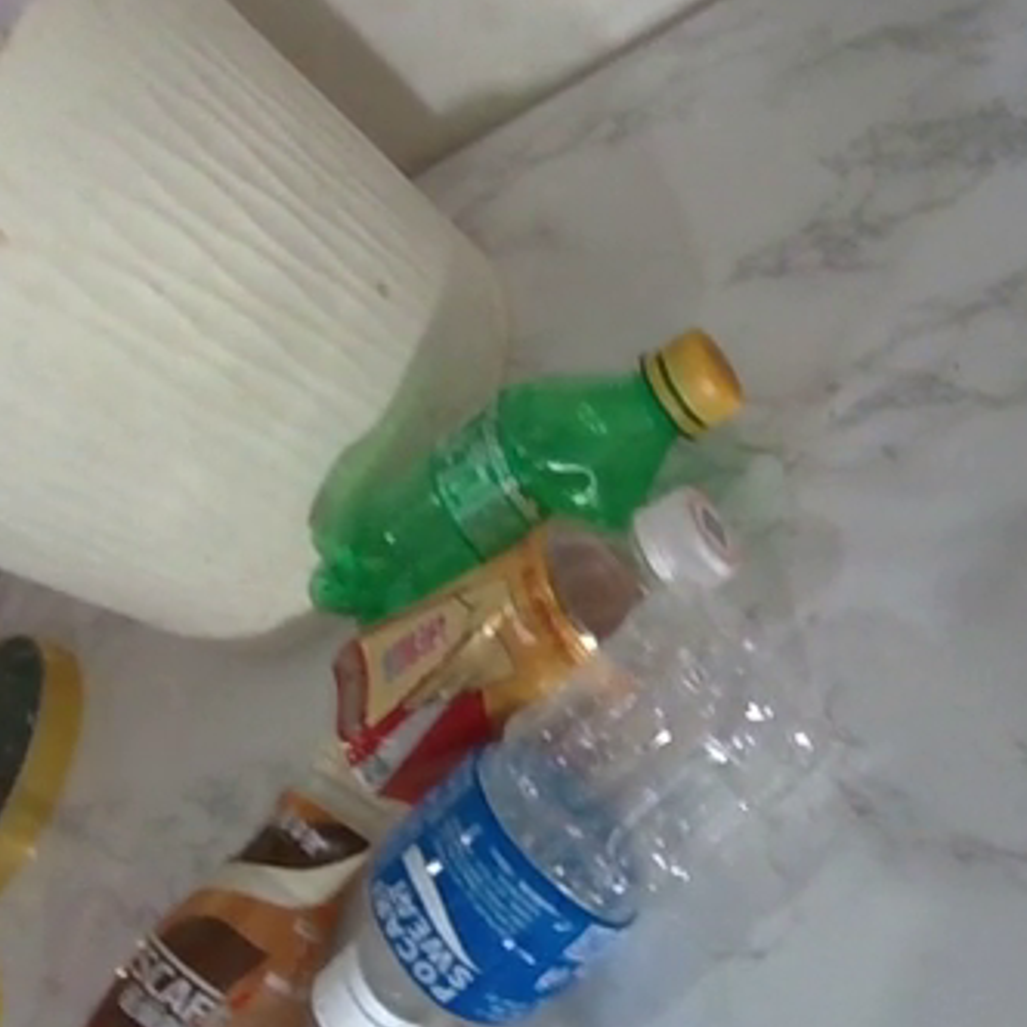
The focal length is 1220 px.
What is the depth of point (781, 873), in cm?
31.9
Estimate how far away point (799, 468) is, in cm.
38.1
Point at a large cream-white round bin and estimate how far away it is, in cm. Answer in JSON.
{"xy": [100, 329], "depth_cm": 38.2}
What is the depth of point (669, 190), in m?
0.494
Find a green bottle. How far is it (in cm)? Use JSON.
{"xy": [573, 443], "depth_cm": 38.2}
